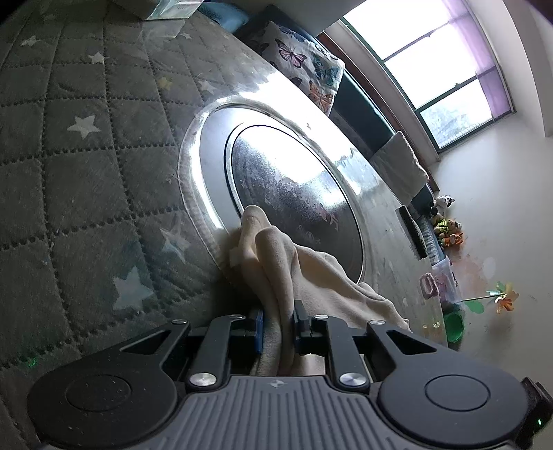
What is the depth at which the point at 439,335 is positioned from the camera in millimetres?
530

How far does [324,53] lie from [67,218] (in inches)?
69.71

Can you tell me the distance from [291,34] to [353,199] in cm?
140.8

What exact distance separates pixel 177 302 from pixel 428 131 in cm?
333.9

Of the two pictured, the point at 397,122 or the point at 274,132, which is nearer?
the point at 274,132

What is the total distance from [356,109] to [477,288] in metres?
1.824

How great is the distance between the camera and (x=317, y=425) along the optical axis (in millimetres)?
46

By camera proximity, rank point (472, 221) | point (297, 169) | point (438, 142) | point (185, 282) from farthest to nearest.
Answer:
point (438, 142)
point (472, 221)
point (297, 169)
point (185, 282)

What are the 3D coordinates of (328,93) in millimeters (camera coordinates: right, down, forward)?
(328, -953, 1410)

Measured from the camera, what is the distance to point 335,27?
1688 millimetres

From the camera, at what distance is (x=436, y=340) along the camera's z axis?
496 millimetres

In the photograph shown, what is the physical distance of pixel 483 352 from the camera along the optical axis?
1.396 metres

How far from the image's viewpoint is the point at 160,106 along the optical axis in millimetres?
186

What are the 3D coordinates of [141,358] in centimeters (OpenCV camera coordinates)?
(-4.1, 3.5, 6.5)

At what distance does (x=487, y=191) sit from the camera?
197.1 cm

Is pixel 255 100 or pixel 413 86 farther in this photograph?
pixel 413 86

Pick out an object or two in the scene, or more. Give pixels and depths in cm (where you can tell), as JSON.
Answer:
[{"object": "butterfly-print cushion", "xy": [308, 69], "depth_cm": 127.2}, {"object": "glossy counter", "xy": [380, 208], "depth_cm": 52.1}, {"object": "round inset disc", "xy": [294, 183], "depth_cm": 29.6}, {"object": "window", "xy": [432, 59]}]

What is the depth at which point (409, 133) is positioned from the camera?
8.130 ft
